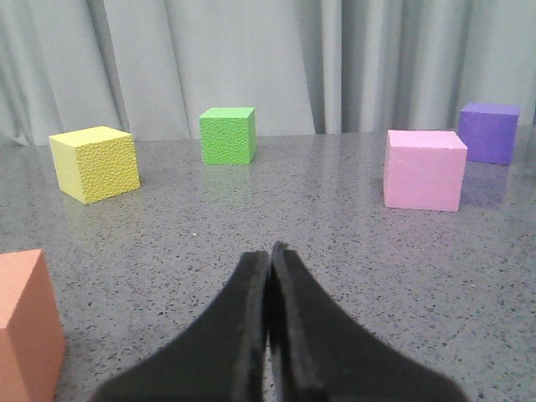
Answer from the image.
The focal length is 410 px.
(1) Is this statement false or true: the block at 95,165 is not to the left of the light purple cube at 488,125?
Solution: false
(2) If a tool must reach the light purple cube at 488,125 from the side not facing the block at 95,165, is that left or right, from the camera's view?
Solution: right
